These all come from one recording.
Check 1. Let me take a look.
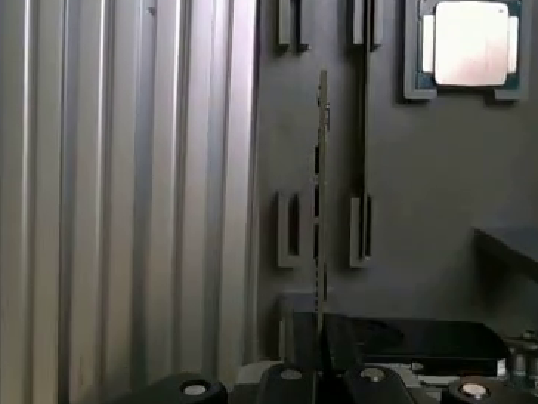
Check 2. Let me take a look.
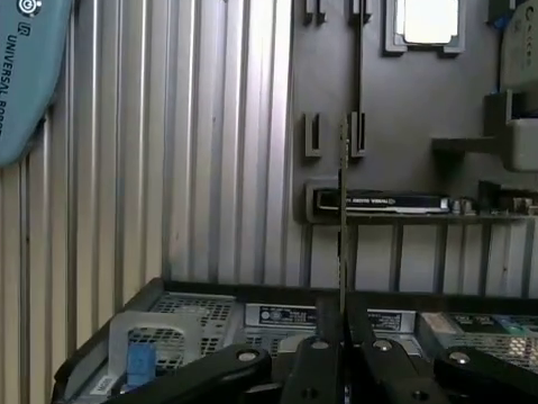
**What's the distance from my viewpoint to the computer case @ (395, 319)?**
37.0 cm

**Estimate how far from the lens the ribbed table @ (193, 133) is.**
37.6 cm

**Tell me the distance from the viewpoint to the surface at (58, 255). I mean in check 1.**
31.7 cm

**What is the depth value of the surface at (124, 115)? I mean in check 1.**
30.9 cm

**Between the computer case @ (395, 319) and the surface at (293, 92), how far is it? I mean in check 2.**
20.8 cm

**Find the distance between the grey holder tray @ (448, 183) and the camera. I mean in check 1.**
31.1 cm

